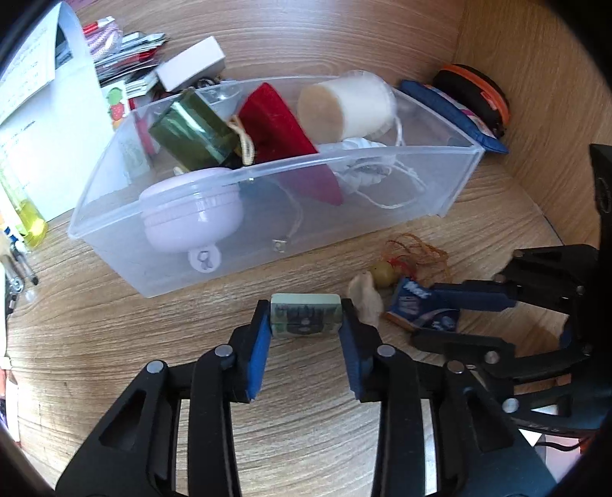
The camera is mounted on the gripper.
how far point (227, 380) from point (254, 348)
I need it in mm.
18 millimetres.

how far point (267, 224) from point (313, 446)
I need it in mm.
117 millimetres.

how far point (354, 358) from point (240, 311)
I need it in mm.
75 millimetres.

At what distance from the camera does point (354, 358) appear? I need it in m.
0.079 metres.

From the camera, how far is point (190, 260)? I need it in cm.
11.5 centimetres.

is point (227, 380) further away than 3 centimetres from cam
Yes.

